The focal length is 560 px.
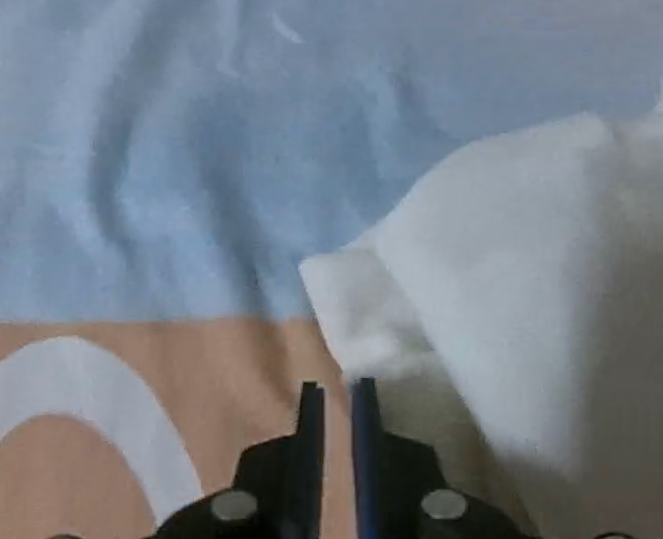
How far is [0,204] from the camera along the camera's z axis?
19.2cm

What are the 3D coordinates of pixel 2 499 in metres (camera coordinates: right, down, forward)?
(-0.104, 0.073, 0.145)

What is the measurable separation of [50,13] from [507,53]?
22.4cm

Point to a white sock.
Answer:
(635,307)

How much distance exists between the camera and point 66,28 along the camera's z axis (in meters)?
0.232

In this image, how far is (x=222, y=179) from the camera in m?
0.199

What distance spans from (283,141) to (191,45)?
7.0 centimetres

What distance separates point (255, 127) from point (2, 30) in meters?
0.155

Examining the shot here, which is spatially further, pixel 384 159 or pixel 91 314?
pixel 384 159

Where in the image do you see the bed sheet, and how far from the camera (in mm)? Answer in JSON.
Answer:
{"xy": [114, 159], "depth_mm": 201}

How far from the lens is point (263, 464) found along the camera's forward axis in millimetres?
94

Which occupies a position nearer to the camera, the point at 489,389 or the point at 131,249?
the point at 489,389

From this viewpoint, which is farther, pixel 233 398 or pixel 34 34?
pixel 34 34

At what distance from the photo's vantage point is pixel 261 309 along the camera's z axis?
0.177m

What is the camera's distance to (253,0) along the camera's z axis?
0.803ft

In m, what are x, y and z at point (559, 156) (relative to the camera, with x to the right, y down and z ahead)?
(0.067, -0.033, 0.154)

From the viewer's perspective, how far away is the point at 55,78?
219 millimetres

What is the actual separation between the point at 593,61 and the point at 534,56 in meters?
0.032

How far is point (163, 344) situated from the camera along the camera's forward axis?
0.171m
